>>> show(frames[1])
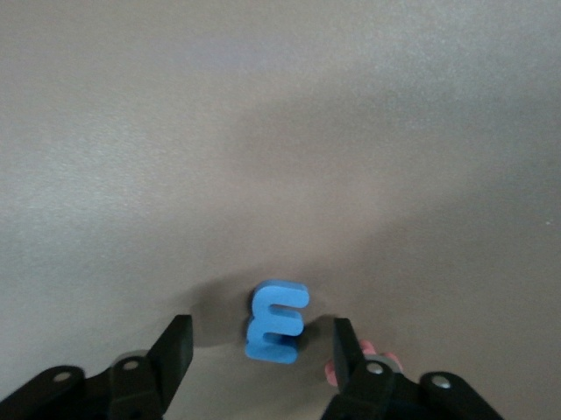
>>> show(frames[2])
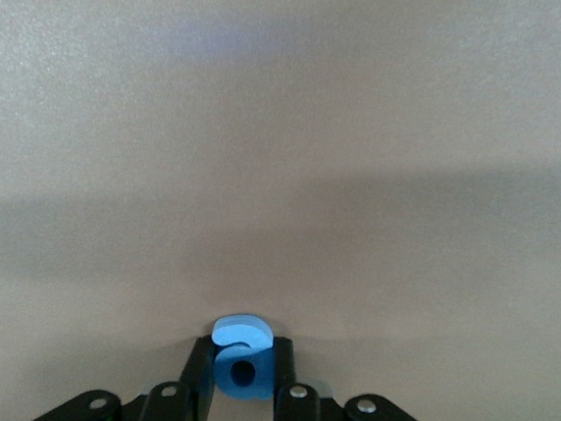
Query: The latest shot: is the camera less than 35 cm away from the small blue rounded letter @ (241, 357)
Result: yes
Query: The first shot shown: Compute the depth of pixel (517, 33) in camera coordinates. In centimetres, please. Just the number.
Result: 13.5
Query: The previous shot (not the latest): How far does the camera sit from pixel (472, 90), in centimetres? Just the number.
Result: 13.9
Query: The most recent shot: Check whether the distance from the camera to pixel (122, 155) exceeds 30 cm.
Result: no
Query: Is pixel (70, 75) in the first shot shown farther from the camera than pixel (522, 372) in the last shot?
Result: no
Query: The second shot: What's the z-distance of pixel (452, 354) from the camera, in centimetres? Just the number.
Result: 15.8
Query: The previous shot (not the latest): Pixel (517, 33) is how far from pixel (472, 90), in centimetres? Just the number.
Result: 2.7
